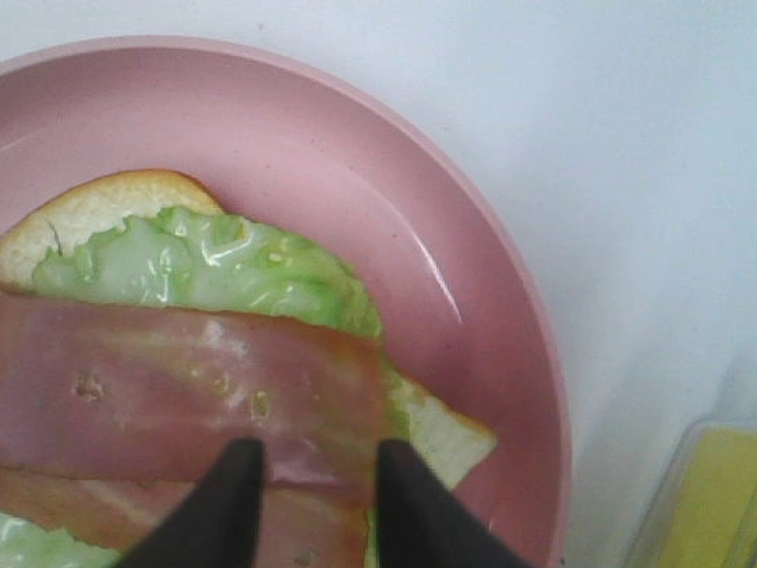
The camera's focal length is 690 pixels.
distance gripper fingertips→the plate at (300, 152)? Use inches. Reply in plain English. Straight-line range from the fingertips to the plate at (300, 152): 4.5 inches.
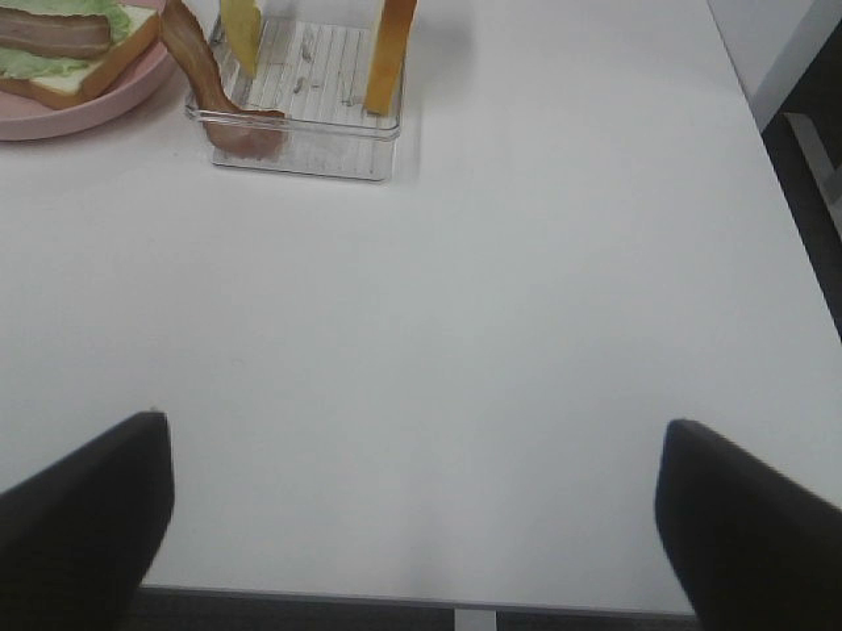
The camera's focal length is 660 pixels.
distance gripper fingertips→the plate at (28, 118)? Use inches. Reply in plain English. Straight-line range from the fingertips to the plate at (28, 118): 15.8 inches.
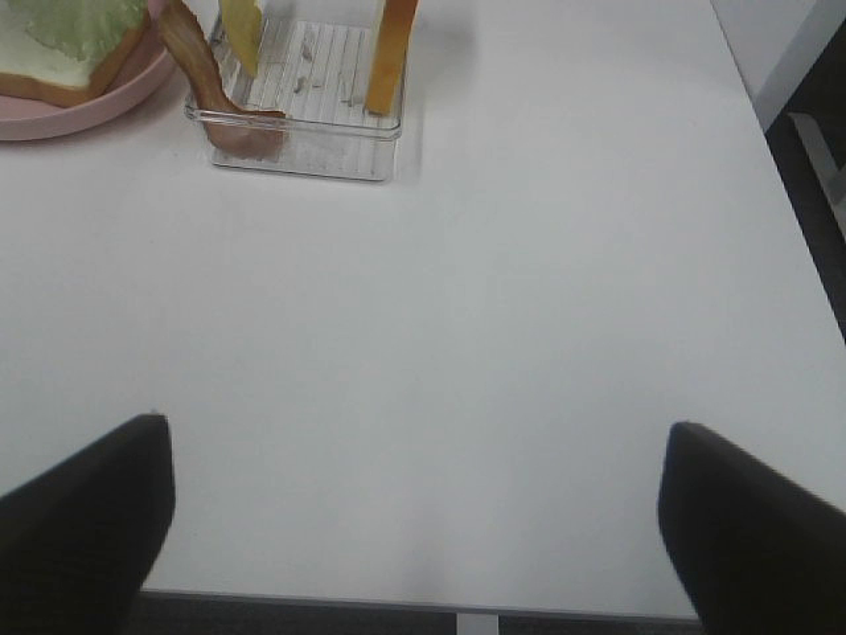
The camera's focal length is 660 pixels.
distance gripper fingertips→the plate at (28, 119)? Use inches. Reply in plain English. Straight-line range from the fingertips to the plate at (28, 119): 15.8 inches.
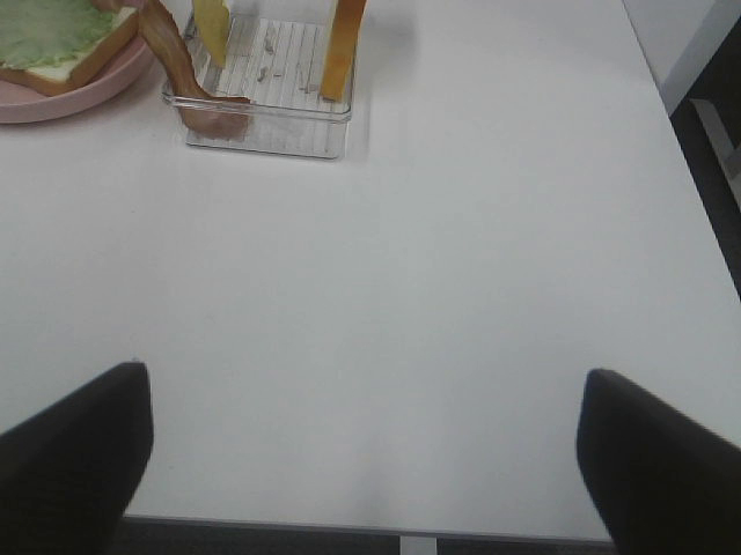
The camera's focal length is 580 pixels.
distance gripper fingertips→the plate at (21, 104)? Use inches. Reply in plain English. Straight-line range from the fingertips to the plate at (21, 104): 15.9 inches.
